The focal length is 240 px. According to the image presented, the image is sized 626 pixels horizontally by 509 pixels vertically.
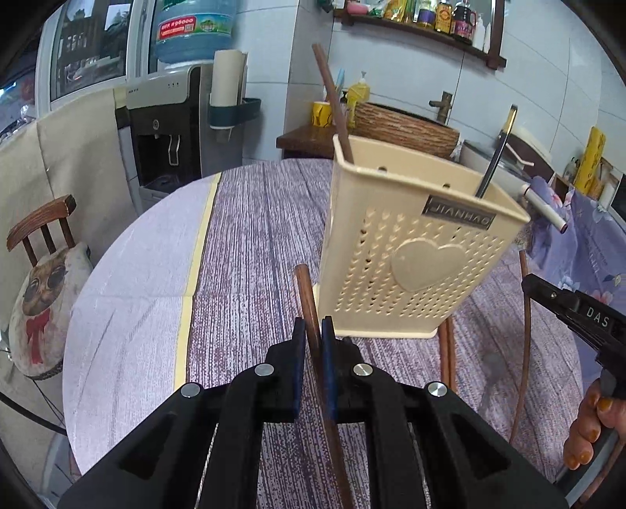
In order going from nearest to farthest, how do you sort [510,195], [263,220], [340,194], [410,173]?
[340,194] < [410,173] < [263,220] < [510,195]

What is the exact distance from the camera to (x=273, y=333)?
0.679 feet

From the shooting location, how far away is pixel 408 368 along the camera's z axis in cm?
19.4

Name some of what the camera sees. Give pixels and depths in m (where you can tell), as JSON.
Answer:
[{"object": "purple-striped tablecloth", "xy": [254, 235], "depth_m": 0.301}, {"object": "water dispenser", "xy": [164, 129]}, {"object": "brown chopstick", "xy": [309, 298]}, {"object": "cream utensil holder", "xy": [411, 251], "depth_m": 0.138}]

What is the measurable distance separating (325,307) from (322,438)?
105mm

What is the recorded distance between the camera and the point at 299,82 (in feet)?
2.21

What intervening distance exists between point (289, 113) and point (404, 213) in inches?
30.76

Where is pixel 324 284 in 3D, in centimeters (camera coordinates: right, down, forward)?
(0.8, 1.6, 17.5)

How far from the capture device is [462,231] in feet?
0.41

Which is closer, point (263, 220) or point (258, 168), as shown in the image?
point (263, 220)

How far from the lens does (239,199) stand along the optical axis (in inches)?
14.03

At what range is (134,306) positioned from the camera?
0.20 metres

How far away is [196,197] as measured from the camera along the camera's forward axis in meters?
0.35

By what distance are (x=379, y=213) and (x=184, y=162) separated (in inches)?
27.50

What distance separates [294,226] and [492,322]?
301 mm

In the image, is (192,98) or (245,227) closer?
(245,227)

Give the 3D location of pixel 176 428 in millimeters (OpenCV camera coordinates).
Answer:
(-36, 44, 44)

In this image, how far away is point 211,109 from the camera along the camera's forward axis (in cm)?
51.7
